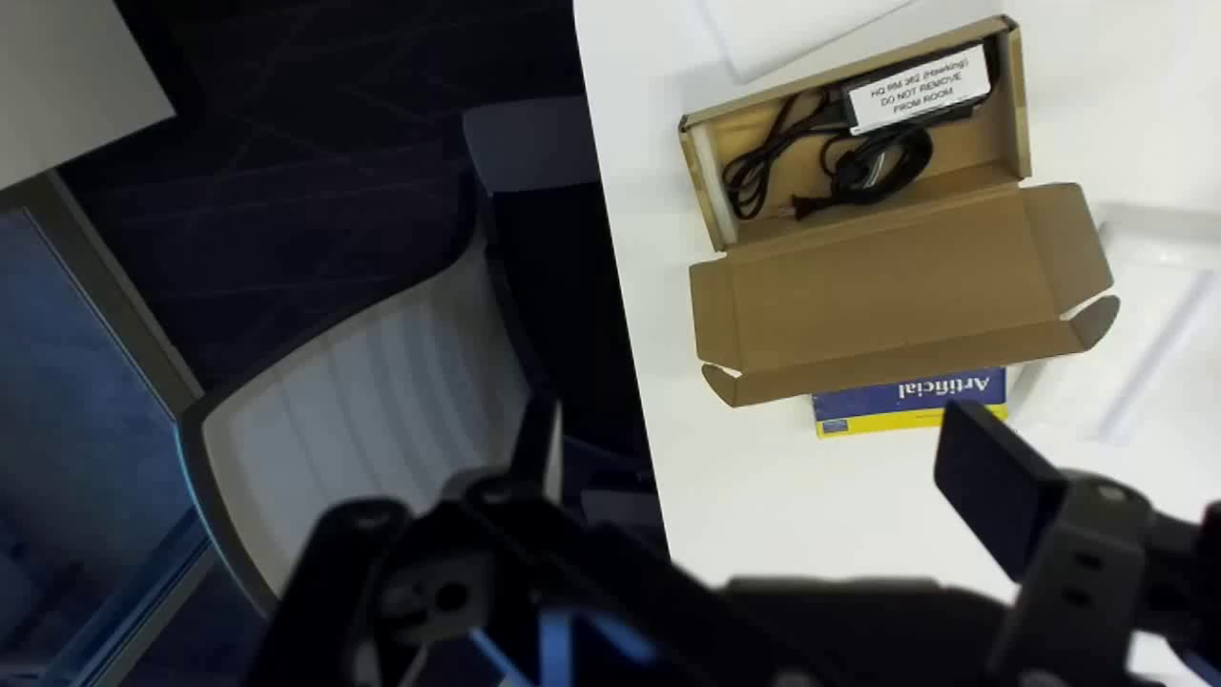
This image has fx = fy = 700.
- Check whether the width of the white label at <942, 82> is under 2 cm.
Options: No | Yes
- No
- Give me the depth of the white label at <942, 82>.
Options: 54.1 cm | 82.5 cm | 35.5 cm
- 54.1 cm
